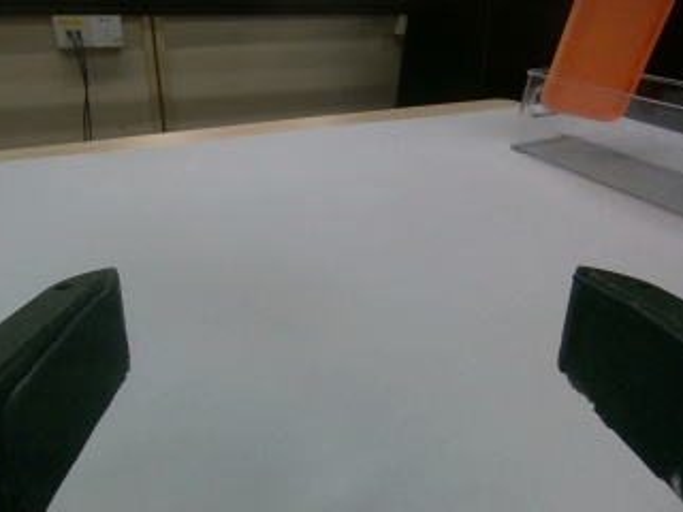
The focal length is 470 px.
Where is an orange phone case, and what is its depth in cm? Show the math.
Position in the image: (611, 30)
Edge pixels: (563, 36), (643, 67)
Size in the image = sqrt((643 - 563)^2 + (67 - 36)^2) = 86 px
Physical size ≈ 7.0 cm
Distance = focal length * physical size / size in the image = 470 * 7.0 / 86 = 38.3 cm
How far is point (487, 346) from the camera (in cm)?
22.1
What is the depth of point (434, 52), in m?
1.390
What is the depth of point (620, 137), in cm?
39.8
